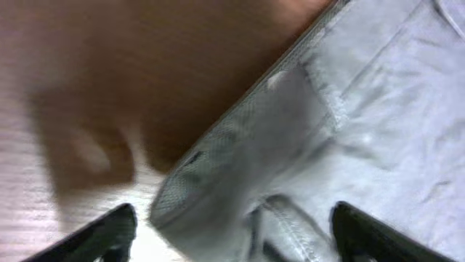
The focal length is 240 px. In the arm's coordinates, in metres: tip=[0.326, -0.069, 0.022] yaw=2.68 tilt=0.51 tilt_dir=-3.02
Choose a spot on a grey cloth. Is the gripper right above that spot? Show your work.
Grey cloth: at (343, 131)
Going straight down, the gripper lands at: (202, 179)
Gap right in the picture ≈ 0.104 m
Gap up in the picture ≈ 0.020 m
Picture right, in the arm's axes = (cos(yaw), sin(yaw)) = (cos(2.68), sin(2.68)) = (-0.895, 0.445)
Picture up, in the arm's axes = (-sin(yaw), cos(yaw)) = (-0.445, -0.895)
Move = gap right · picture right + gap up · picture up = 0.104 · (-0.895, 0.445) + 0.020 · (-0.445, -0.895) = (-0.102, 0.028) m
New position = tip + move = (0.326, -0.069) + (-0.102, 0.028) = (0.224, -0.041) m
Length of the move = √((-0.102)² + 0.028²) = 0.106 m
Lined up (within 0.02 m)? 0.106 ≥ 0.02, so no
